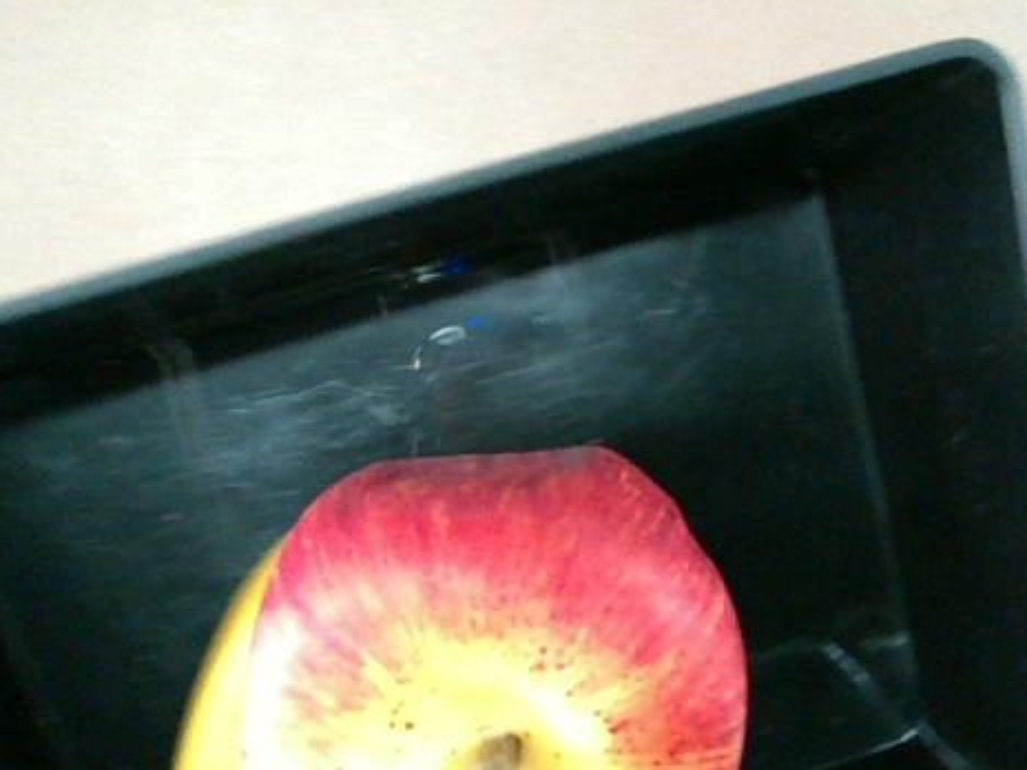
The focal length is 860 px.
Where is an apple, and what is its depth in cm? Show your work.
Location: (492, 729)
Endpoints: (244, 712), (744, 712)
Size in pixels = 744 - 244 = 500 px
Actual size ≈ 5.9 cm
Distance from the camera = focal length × actual size / size in pixels = 860 × 5.9 / 500 = 10.1 cm
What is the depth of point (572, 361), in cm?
28.8
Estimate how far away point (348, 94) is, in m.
0.265
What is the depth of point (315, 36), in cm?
26.1
